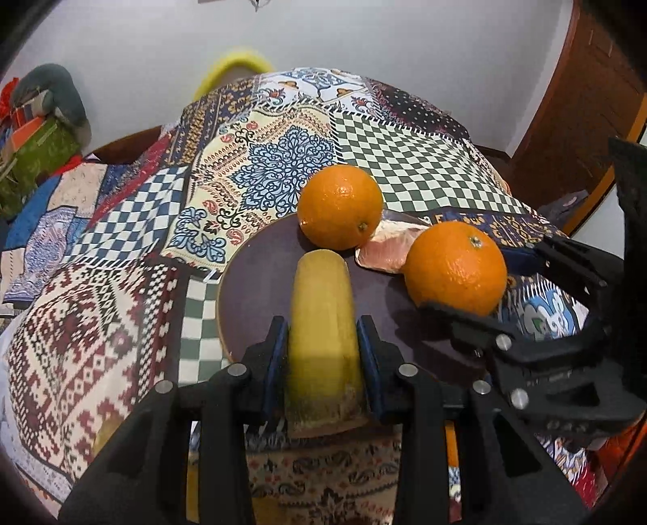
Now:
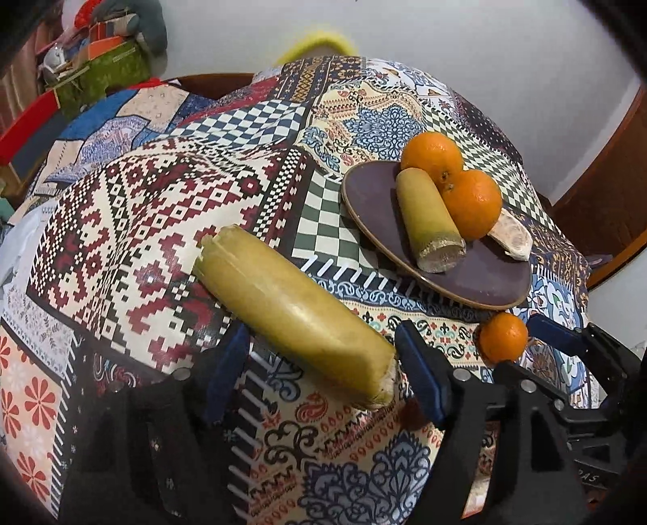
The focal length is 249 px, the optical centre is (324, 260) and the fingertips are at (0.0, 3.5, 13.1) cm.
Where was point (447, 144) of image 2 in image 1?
[353, 185]
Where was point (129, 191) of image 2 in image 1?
[47, 348]
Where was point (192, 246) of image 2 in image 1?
[100, 420]
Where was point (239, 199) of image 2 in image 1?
[116, 361]
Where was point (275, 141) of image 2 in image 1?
[150, 246]
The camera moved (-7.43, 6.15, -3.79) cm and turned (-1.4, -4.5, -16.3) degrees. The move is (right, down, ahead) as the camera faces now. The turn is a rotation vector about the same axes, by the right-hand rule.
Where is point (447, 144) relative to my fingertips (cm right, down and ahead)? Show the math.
Match in image 1: (353, 185)
Lens distortion: too large to triangulate
Depth by eye ≈ 20.1 cm
Right of the camera ≈ 11.9 cm
Down from the camera ≈ -11.2 cm
Offset = (right, down, depth) - fingertips = (11.9, -11.2, 20.1) - (0.0, 3.5, 13.1) = (11.9, -14.7, 7.0) cm
Between the fingers? no
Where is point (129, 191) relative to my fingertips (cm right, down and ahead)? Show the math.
Match in image 1: (47, 348)
Lens distortion: too large to triangulate
Depth by eye ≈ 15.1 cm
Right of the camera ≈ -15.9 cm
Down from the camera ≈ -5.7 cm
Offset = (right, down, depth) - fingertips = (-15.9, -5.7, 15.1) - (0.0, 3.5, 13.1) = (-15.9, -9.2, 2.0) cm
Between the fingers? no
